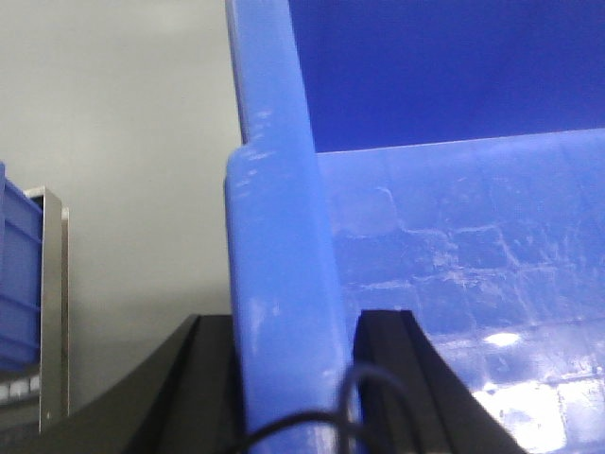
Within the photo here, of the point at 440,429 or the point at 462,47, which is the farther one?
the point at 462,47

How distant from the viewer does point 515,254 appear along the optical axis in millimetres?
296

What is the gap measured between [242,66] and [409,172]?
21.5 centimetres

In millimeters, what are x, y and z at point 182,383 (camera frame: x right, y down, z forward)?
(-20, 34, 89)

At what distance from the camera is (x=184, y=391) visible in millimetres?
87

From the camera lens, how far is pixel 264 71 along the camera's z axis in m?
0.12

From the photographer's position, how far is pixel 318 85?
255mm

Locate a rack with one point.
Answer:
(52, 303)

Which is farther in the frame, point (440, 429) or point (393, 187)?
point (393, 187)

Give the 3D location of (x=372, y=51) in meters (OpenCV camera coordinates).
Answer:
(0.041, -0.077, 0.231)

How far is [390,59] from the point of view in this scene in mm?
239

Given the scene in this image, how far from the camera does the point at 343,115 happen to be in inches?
10.94

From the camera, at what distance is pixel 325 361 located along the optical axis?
0.09 m

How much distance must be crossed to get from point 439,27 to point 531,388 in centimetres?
20.6

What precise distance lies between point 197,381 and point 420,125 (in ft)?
0.82

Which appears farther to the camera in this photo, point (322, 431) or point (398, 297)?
point (398, 297)

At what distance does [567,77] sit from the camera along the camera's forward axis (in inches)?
10.71

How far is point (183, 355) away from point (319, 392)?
1.13 inches
